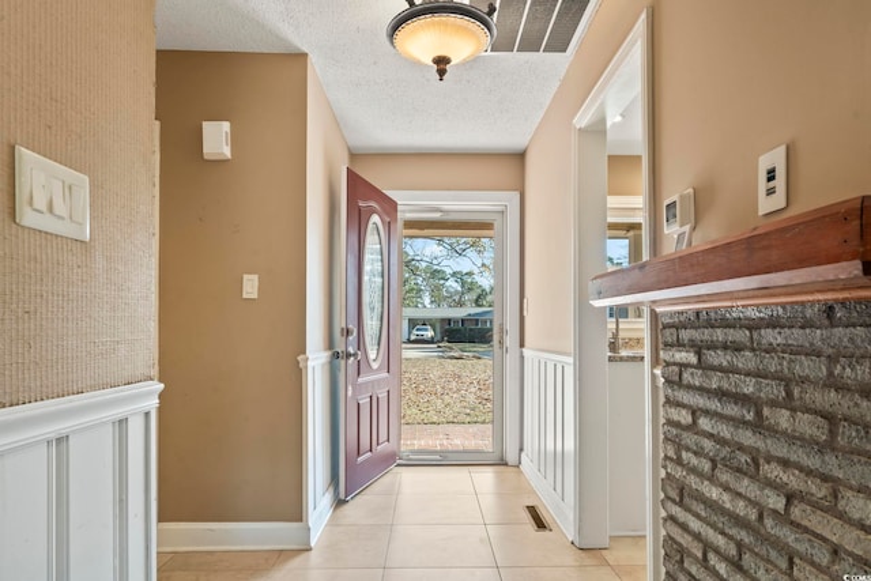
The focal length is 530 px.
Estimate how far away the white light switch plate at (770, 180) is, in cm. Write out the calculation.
Edges: (772, 149), (772, 213)
True size ~ 13.0 cm
Apparent size = 213 - 149 = 64 px
Distance from the camera = focal length * true size / apparent size = 530 * 13.0 / 64 = 107.7 cm
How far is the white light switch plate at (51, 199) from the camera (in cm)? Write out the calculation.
Edges: (15, 145), (88, 241)
True size ~ 20.5 cm
Apparent size = sqrt((88 - 15)**2 + (241 - 145)**2) = 121 px
Distance from the camera = focal length * true size / apparent size = 530 * 20.5 / 121 = 89.8 cm
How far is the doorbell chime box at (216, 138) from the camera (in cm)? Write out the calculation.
Edges: (216, 121), (216, 160)
True size ~ 19.4 cm
Apparent size = 160 - 121 = 39 px
Distance from the camera = focal length * true size / apparent size = 530 * 19.4 / 39 = 263.6 cm
